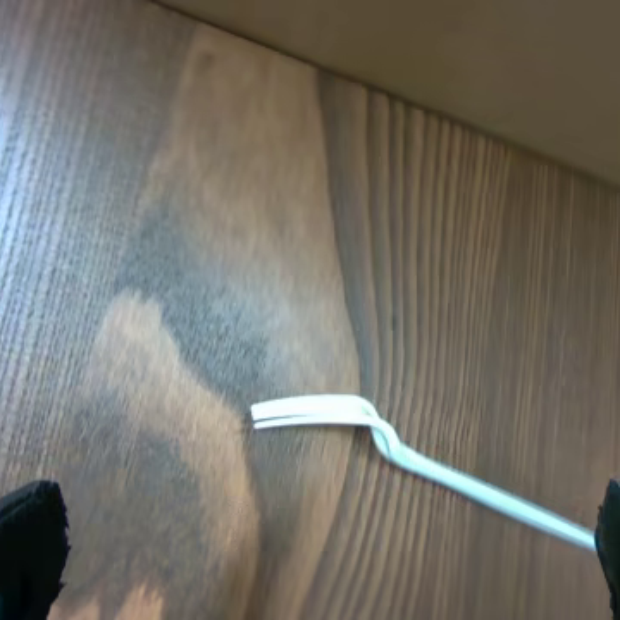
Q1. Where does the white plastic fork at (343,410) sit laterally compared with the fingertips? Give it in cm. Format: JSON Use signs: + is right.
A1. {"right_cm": 0.3}

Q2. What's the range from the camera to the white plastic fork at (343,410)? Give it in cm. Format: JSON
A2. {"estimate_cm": 21.5}

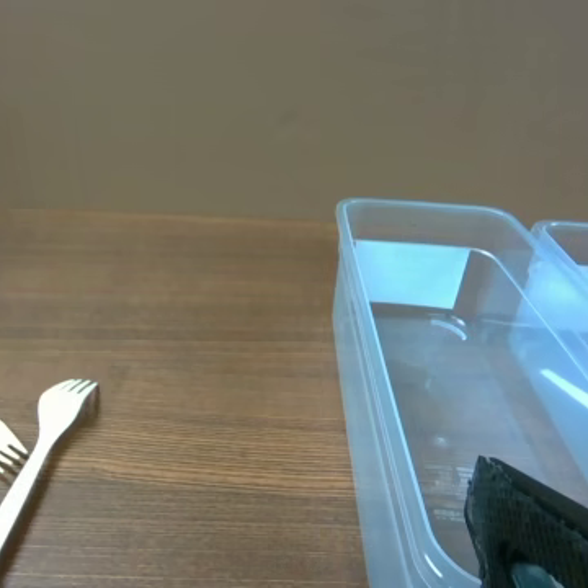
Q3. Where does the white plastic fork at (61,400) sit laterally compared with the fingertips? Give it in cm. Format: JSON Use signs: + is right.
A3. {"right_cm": -9.8}

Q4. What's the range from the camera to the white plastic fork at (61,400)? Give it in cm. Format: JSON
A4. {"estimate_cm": 33.4}

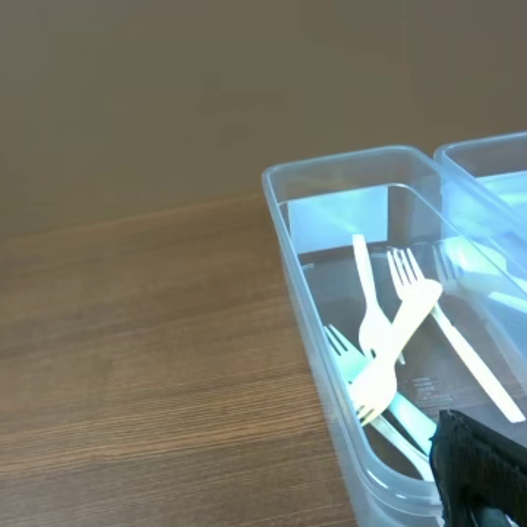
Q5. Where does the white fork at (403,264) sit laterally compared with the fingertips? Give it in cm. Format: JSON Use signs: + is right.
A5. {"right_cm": 17.0}

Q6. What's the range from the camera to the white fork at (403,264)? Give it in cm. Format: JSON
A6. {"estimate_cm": 41.4}

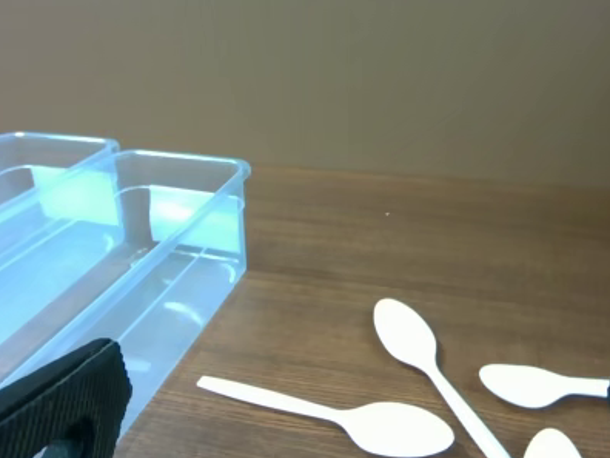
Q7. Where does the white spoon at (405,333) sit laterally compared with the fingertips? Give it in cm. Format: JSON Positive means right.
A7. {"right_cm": 2.6}

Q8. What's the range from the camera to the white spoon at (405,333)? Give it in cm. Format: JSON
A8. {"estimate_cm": 36.6}

